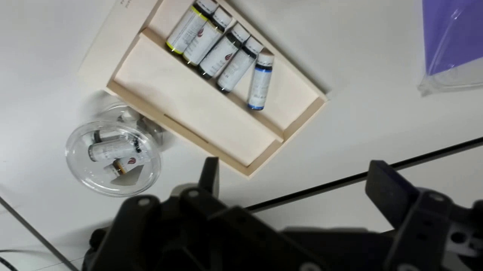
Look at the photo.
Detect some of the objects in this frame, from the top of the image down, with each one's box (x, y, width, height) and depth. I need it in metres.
wooden tray: [79, 0, 248, 177]; 0.366 m
small glass vial: [166, 0, 52, 55]; 0.328 m
clear plastic container: [418, 0, 65, 96]; 0.376 m
small glass vial: [183, 7, 49, 59]; 0.340 m
small glass vial: [198, 23, 52, 56]; 0.346 m
small glass vial: [217, 37, 46, 57]; 0.355 m
small glass vial: [247, 49, 27, 61]; 0.369 m
clear plastic container: [65, 104, 97, 93]; 0.360 m
small glass vial: [82, 129, 42, 18]; 0.362 m
small glass vial: [88, 138, 53, 24]; 0.357 m
small glass vial: [104, 154, 39, 26]; 0.390 m

